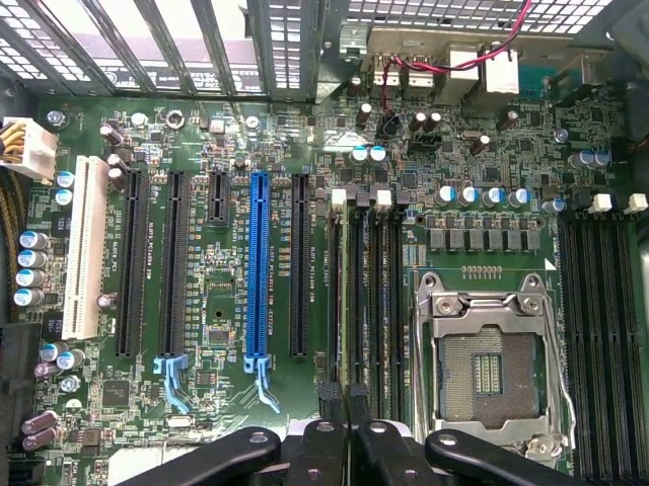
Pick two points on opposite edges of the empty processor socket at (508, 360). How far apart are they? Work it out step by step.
Physical size ≈ 7.8 cm
Opposite edges: (414, 357), (562, 362)
Size in pixels = √((562 − 414)² + (362 − 357)²) = 148 px
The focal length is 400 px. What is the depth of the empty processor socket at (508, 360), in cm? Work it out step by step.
Depth = focal length × physical size ÷ size in pixels = 400 × 7.8 ÷ 148 = 21.1 cm
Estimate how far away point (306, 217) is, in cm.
20.5
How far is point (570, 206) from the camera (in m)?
0.210
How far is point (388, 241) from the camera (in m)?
0.208
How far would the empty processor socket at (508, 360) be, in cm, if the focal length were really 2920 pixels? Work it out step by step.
Depth = focal length × physical size ÷ size in pixels = 2920 × 7.8 ÷ 148 = 153.9 cm
